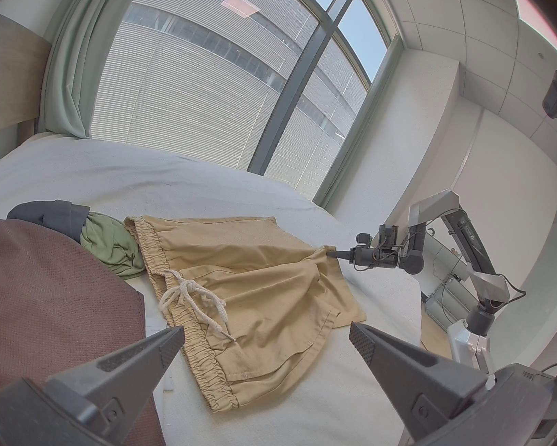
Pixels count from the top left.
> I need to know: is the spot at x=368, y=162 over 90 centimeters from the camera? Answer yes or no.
Yes.
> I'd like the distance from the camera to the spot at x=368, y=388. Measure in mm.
201 millimeters.
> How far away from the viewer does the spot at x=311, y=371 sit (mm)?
202 millimeters.
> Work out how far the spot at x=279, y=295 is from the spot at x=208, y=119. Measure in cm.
124.1 centimeters.
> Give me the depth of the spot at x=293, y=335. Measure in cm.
24.0 centimeters.
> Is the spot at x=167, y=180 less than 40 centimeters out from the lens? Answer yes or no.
No.
